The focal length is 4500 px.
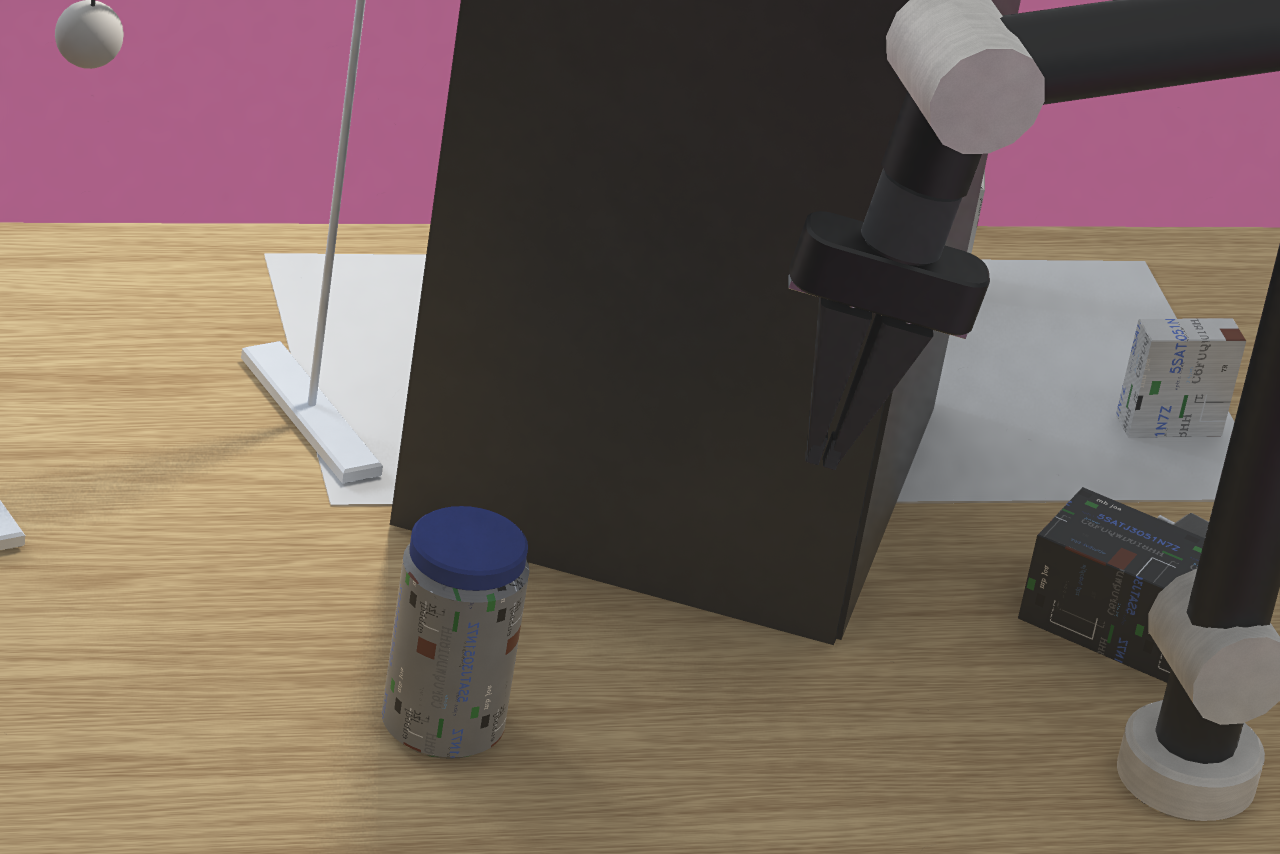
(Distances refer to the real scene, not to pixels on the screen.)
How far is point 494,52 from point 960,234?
1.352ft

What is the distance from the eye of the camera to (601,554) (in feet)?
9.75

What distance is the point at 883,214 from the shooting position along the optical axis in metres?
2.56

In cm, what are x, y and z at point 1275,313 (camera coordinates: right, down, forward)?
(37.9, -6.8, 268.2)

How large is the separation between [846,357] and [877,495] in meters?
0.35

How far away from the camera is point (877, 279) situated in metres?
2.58

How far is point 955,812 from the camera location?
283.2 centimetres

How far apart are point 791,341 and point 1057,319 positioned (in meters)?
0.54

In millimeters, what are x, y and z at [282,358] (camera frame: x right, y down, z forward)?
(-249, -48, 3131)

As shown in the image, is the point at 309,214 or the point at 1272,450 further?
the point at 309,214

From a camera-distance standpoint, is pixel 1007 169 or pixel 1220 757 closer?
pixel 1220 757

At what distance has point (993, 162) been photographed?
543.7 centimetres

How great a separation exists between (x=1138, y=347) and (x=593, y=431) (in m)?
0.48

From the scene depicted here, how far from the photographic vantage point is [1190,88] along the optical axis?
5.67 m

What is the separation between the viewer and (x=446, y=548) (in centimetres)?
273.9

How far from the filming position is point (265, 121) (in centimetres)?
527.1

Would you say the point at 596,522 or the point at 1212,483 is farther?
the point at 1212,483
